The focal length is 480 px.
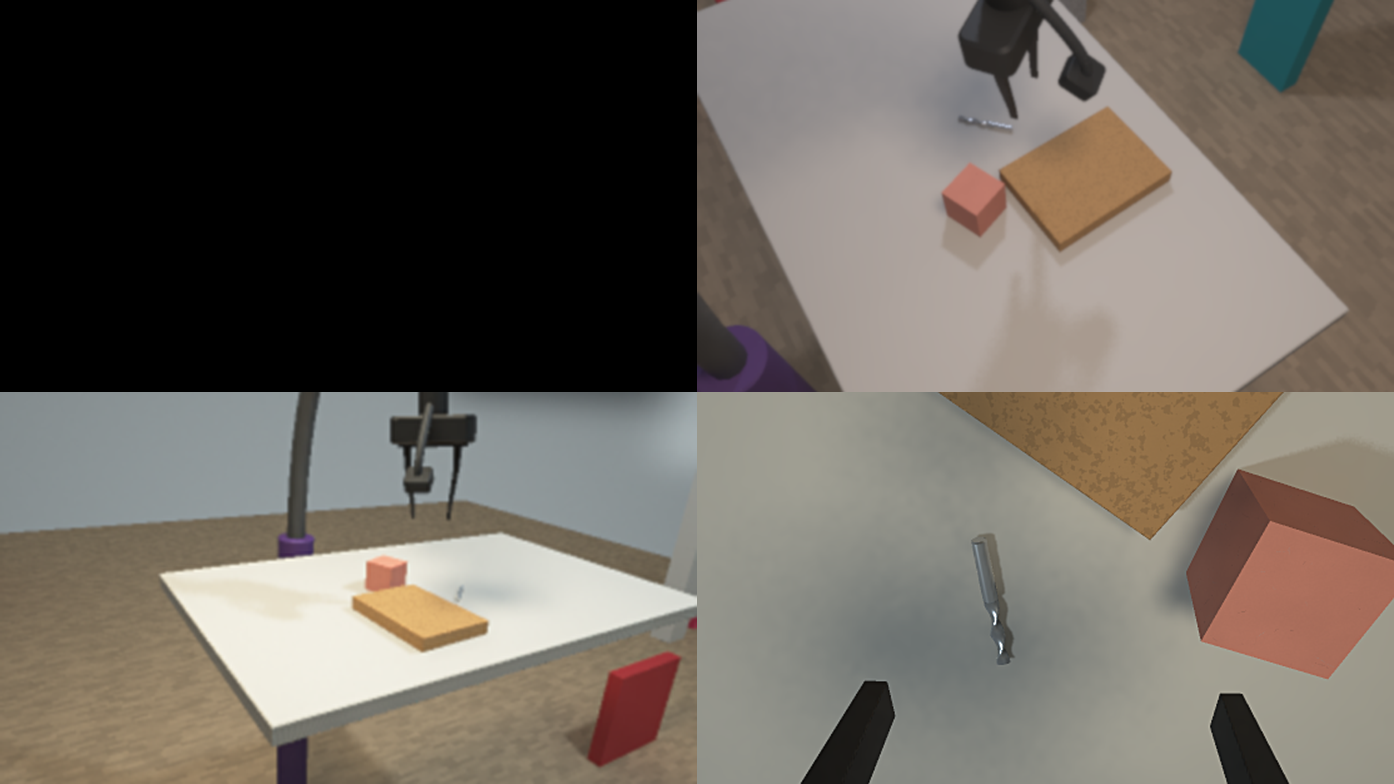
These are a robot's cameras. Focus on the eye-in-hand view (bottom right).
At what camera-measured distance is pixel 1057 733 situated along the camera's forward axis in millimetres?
326

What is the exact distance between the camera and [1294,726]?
0.29m

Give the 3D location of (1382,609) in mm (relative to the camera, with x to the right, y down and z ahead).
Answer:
(129, 8, 180)

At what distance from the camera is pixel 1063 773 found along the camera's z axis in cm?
34.8

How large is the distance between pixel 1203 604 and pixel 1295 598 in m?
0.04

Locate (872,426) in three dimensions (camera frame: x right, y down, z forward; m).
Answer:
(-0.081, -0.076, 0.231)

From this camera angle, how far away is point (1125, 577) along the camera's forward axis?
0.26 meters

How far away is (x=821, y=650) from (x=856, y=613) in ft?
0.14

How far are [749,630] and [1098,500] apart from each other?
0.797 ft

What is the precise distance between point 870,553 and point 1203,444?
18.2cm

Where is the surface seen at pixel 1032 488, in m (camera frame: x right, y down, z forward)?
(-0.006, -0.049, 0.236)

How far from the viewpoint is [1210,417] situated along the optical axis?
0.18 m

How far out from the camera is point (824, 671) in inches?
12.76

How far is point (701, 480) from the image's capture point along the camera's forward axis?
259 mm

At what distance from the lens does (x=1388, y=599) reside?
0.18 metres

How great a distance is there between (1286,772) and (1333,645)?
0.17 metres

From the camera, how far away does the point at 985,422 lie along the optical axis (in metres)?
0.20

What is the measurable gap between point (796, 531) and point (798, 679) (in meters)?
0.12
